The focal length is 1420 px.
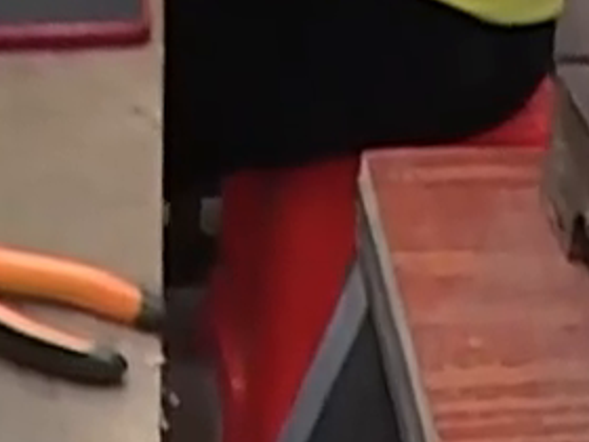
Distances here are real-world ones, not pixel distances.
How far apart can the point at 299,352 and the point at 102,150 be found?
736 millimetres

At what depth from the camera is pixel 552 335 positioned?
683 mm

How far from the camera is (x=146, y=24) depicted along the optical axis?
0.864 meters

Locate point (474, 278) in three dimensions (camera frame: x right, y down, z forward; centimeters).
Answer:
(9.2, 2.9, 72.7)

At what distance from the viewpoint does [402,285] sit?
71.6 cm

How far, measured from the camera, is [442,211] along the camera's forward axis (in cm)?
77.9

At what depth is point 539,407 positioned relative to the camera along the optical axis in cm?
64.1

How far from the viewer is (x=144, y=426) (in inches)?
22.22

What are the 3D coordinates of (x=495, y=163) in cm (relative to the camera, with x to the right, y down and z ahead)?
(11.7, -3.4, 82.8)

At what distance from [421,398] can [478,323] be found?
63 mm

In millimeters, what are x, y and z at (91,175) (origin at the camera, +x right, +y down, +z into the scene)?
(-106, -24, 743)

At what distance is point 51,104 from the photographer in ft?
2.610

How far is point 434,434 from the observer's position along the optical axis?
0.626 m

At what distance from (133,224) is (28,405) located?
0.164m

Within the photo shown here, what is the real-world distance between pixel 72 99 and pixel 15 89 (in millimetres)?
32

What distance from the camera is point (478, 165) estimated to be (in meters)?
0.833
